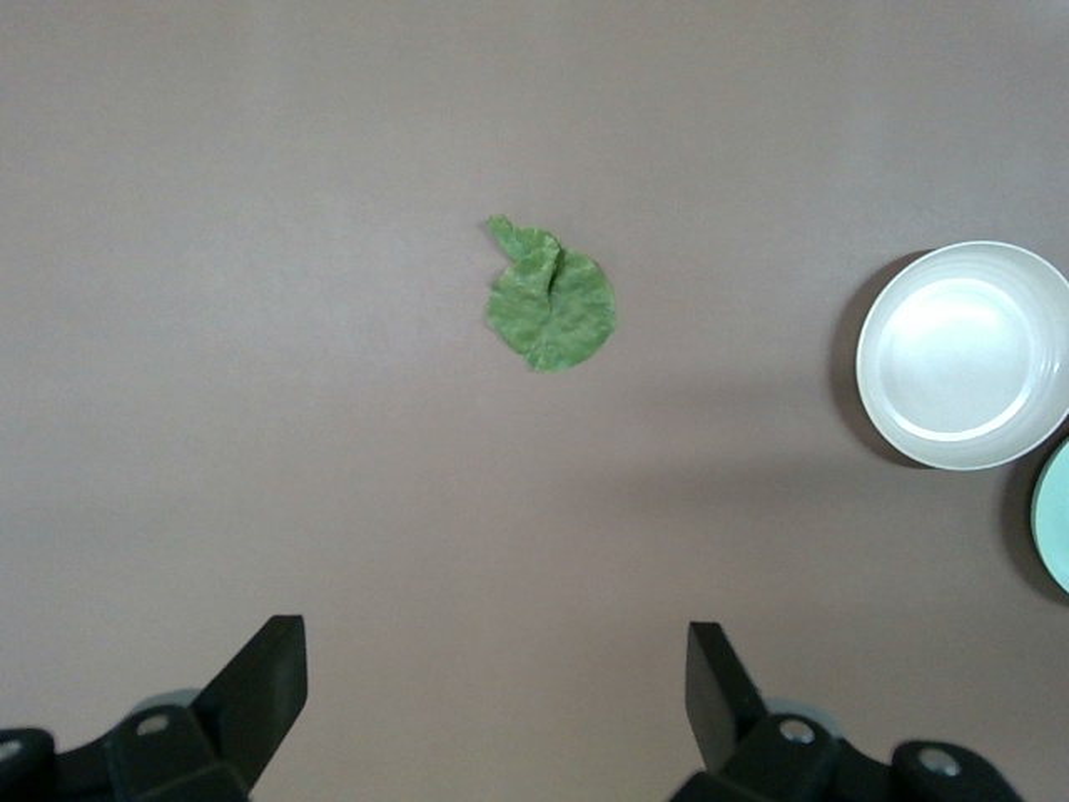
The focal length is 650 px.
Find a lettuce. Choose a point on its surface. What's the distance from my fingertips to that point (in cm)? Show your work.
Where the fingertips would meet: at (499, 653), depth ≈ 16.4 cm
Lettuce: at (552, 304), depth ≈ 57.6 cm
Forward = object depth - fingertip depth = 57.6 - 16.4 = 41.2 cm
Right of the fingertips ≈ 2.1 cm
Down from the fingertips ≈ -15.4 cm
Total distance = √(forward² + right² + down²) = √(41.2² + 2.1² + (-15.4)²) = 44.0 cm
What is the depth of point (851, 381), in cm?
58.4
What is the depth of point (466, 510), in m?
0.604
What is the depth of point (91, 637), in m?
0.625
